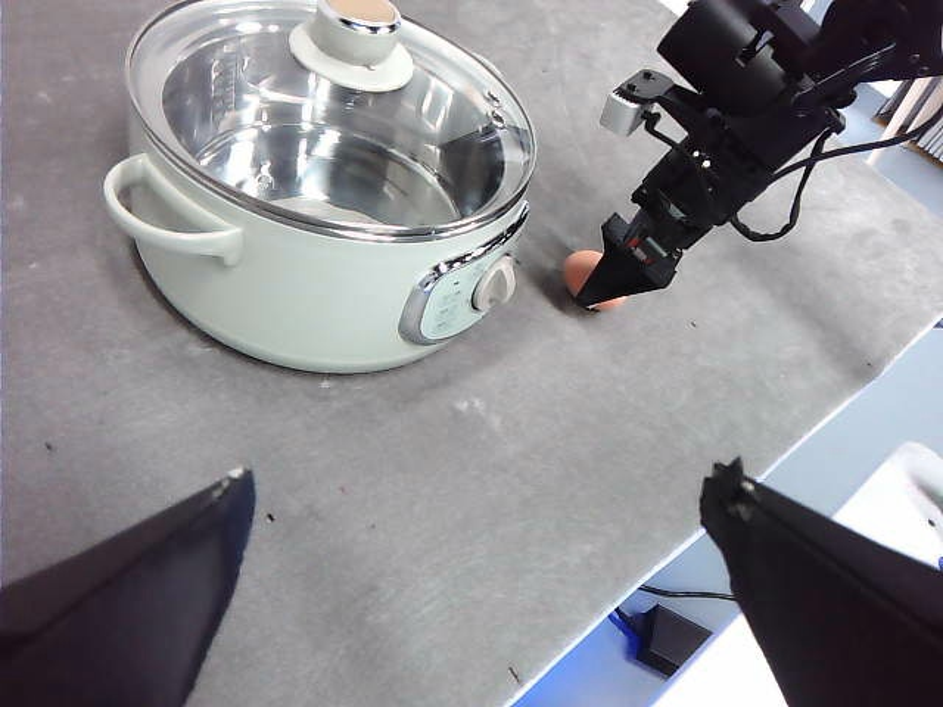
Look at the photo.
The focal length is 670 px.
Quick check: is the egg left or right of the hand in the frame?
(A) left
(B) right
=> B
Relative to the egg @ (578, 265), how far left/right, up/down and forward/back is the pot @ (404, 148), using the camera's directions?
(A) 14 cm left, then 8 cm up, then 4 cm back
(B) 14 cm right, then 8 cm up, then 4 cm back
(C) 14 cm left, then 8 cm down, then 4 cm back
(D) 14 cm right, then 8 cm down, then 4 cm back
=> A
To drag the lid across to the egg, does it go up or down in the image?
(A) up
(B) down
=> B
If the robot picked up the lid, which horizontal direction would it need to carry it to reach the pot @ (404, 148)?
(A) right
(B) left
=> A
